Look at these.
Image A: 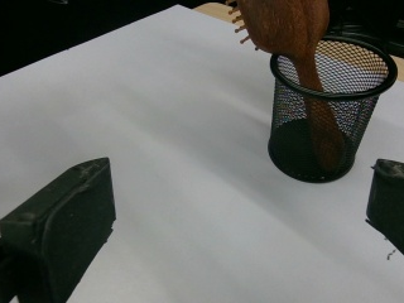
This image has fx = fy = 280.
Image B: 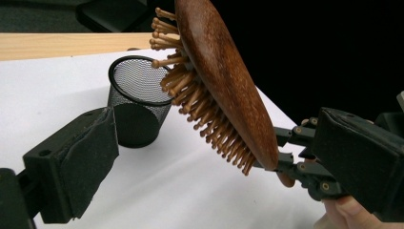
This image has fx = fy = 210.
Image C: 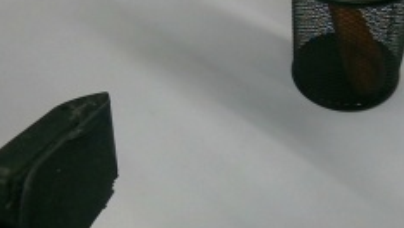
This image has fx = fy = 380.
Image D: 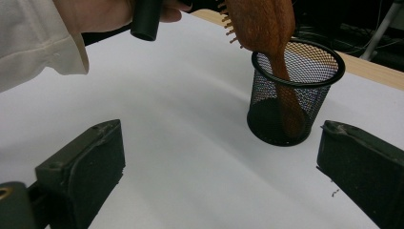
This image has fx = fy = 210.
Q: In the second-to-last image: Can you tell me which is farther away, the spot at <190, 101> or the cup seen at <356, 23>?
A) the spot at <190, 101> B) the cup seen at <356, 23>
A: A) the spot at <190, 101>
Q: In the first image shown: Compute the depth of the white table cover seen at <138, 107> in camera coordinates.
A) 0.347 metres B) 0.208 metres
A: A) 0.347 metres
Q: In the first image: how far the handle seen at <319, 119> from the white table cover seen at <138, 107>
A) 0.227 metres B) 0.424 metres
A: A) 0.227 metres
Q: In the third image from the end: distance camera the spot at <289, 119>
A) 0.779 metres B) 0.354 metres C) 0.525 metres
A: C) 0.525 metres
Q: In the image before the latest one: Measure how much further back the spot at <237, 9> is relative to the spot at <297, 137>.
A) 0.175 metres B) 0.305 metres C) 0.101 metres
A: C) 0.101 metres
